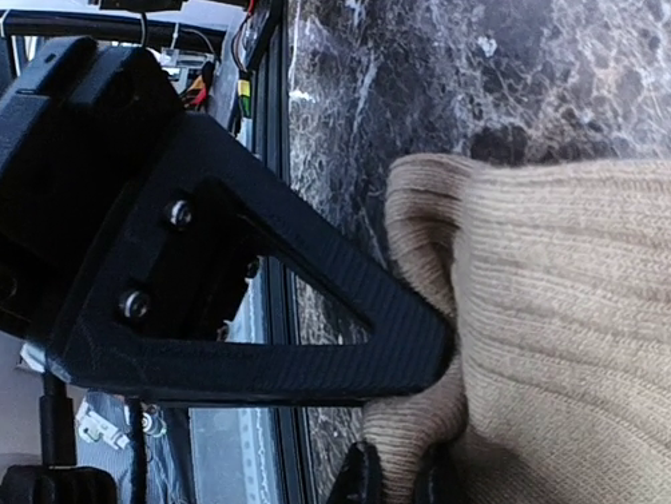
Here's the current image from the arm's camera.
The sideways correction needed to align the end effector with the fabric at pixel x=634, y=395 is 3.2 cm to the right.
